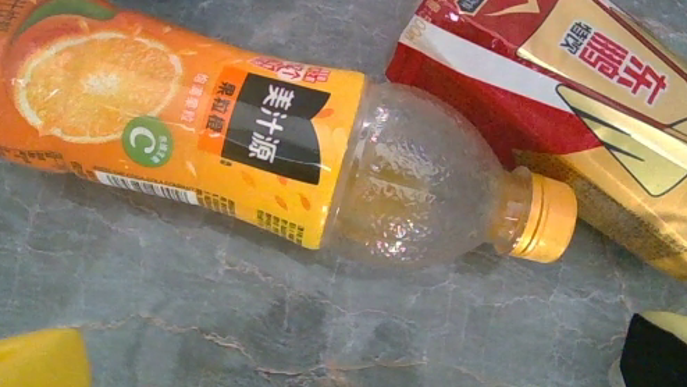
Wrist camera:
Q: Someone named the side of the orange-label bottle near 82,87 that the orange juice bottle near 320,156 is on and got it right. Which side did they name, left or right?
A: right
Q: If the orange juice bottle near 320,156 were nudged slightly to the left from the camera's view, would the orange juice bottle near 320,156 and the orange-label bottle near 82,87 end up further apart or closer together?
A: closer together
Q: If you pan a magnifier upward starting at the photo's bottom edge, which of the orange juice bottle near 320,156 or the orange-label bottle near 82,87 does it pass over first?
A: the orange juice bottle
